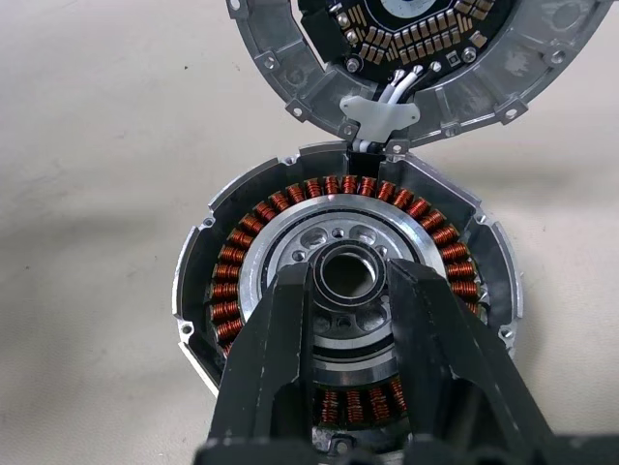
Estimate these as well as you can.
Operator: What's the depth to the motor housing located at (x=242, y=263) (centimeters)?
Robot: 11.4 centimeters
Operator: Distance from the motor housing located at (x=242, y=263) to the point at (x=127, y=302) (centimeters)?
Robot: 5.0 centimeters
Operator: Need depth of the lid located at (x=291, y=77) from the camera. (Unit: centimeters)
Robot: 10.9 centimeters
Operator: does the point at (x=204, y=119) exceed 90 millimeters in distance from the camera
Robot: yes
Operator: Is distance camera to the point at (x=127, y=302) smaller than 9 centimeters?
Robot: no
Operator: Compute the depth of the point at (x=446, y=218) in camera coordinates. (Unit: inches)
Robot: 4.6 inches
